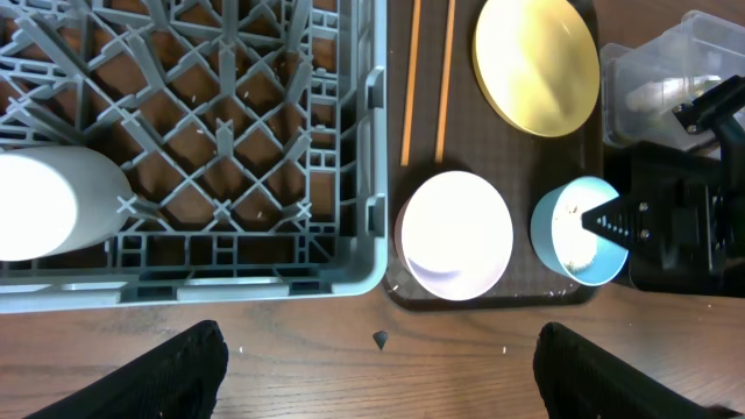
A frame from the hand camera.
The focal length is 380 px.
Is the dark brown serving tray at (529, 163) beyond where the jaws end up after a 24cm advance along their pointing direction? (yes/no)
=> yes
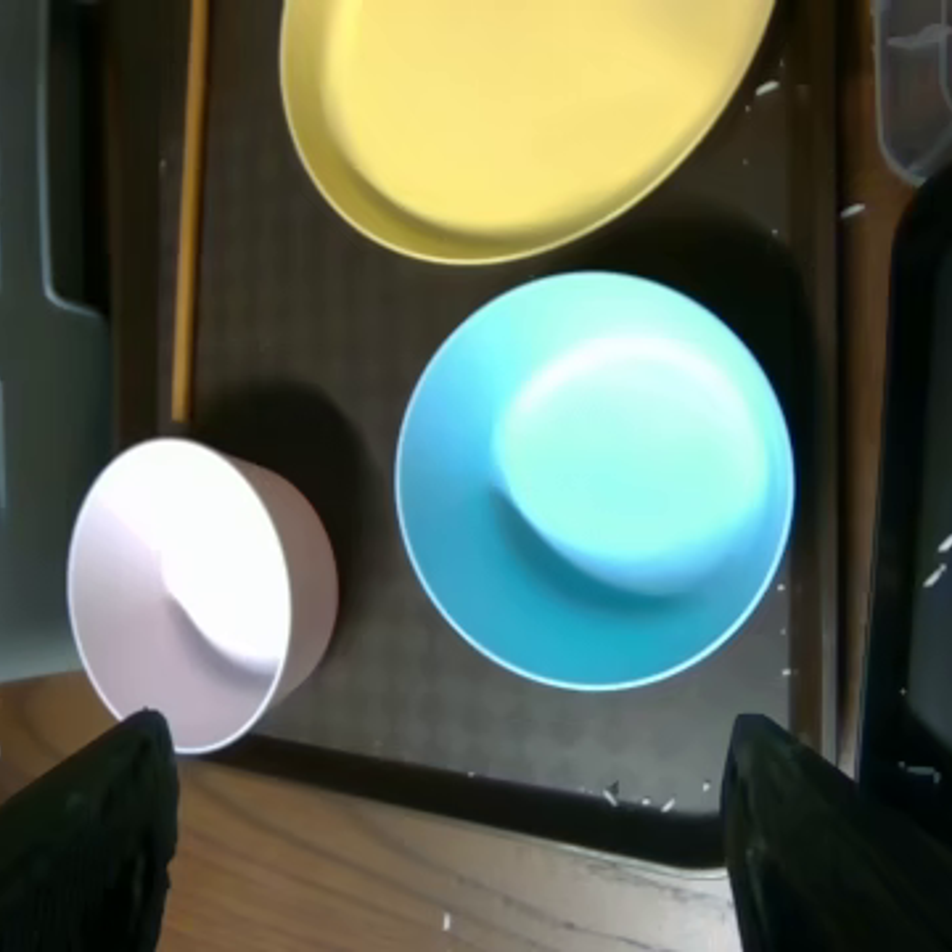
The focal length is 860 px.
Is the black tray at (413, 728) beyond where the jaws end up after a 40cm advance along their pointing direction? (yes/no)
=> no
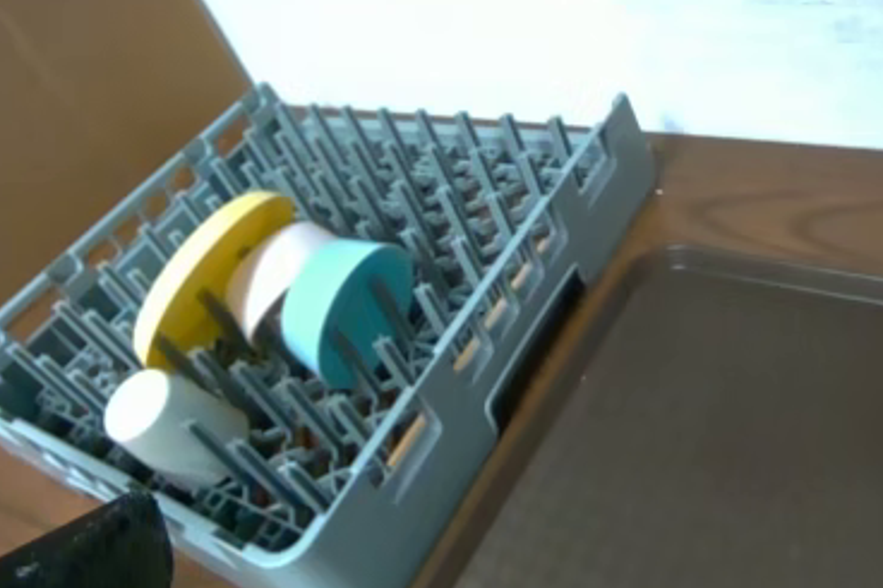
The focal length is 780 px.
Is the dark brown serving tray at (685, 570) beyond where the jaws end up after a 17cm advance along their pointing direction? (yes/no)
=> yes
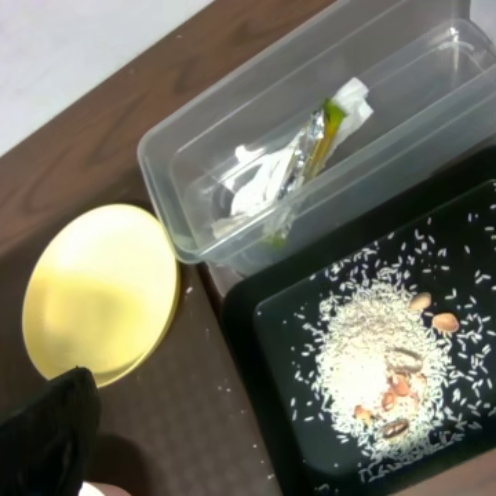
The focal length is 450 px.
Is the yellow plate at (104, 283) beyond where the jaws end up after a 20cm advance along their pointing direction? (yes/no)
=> yes
